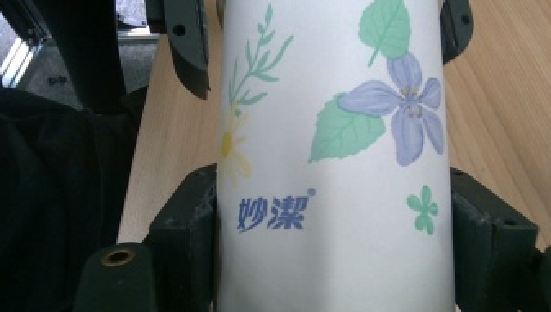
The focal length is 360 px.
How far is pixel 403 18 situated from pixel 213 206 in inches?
2.16

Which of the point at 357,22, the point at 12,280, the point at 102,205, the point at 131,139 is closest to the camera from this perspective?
the point at 357,22

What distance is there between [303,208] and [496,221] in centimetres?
3.7

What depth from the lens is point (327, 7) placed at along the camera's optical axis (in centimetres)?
6.7

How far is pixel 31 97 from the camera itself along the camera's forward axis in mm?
344

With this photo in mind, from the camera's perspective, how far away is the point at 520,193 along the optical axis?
192 millimetres

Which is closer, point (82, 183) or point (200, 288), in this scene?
point (200, 288)

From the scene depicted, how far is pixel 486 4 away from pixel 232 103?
0.315 meters

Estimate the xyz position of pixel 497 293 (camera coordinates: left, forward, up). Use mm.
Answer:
(-44, 67, -27)

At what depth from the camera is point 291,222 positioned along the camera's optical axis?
6.4 centimetres

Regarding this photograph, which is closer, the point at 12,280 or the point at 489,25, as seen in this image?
the point at 12,280

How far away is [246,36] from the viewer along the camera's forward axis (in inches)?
2.85

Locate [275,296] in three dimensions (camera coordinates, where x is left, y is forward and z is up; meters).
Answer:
(0.000, 0.064, -0.025)

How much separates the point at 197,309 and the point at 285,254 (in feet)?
0.073

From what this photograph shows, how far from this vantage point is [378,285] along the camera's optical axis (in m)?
0.061

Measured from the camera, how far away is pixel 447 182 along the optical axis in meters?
0.073

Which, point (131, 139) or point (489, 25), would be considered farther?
point (131, 139)

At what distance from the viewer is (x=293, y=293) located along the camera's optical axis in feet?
0.204

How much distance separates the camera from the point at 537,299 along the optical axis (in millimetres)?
62

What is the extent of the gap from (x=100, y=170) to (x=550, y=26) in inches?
14.87

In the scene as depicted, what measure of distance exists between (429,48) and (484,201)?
0.113ft

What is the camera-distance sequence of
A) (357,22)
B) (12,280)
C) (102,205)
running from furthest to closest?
(102,205) → (12,280) → (357,22)

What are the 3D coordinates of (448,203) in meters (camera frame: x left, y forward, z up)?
(-0.037, 0.073, -0.010)
